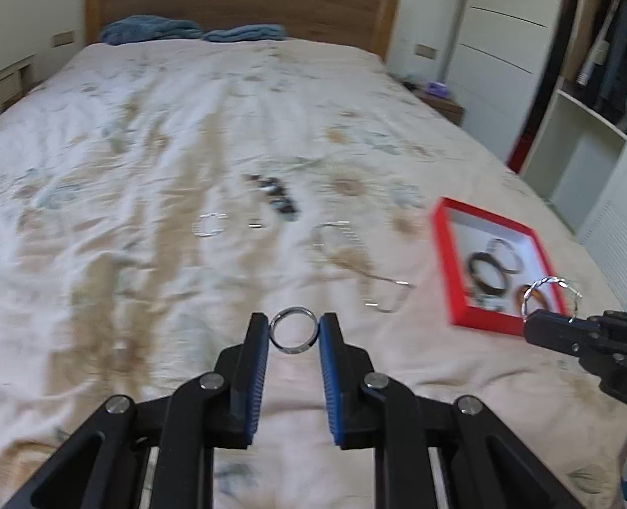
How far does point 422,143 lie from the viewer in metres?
0.698

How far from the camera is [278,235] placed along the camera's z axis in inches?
15.44

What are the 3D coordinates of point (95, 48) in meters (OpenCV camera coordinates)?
(-0.987, -0.938, 0.922)

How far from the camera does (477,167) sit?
25.96 inches

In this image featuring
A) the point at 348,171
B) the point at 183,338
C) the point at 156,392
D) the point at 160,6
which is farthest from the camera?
the point at 160,6

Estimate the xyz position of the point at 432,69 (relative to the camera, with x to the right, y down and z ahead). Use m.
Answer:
(0.887, -1.326, 1.853)

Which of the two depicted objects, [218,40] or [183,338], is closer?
[183,338]

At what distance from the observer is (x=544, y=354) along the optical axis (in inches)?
12.30

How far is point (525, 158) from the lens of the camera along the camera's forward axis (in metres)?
1.425

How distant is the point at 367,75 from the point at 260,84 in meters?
0.645

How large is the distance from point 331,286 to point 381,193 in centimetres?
20.9

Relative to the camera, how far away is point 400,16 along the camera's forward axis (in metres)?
1.519

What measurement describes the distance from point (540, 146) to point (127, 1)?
8.029 ft

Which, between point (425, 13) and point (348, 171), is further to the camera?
point (425, 13)

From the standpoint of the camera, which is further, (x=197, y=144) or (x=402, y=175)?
(x=402, y=175)

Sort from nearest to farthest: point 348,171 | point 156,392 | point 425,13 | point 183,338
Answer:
point 156,392, point 183,338, point 348,171, point 425,13

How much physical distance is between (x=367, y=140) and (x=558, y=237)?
1.540ft

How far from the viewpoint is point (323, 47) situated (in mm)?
1258

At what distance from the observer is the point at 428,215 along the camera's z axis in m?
0.463

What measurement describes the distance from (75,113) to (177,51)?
0.673m

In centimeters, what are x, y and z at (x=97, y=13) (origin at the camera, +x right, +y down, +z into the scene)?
(-120.6, -136.0, 102.8)

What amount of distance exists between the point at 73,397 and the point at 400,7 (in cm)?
225.9

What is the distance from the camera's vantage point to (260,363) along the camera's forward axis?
0.305 feet
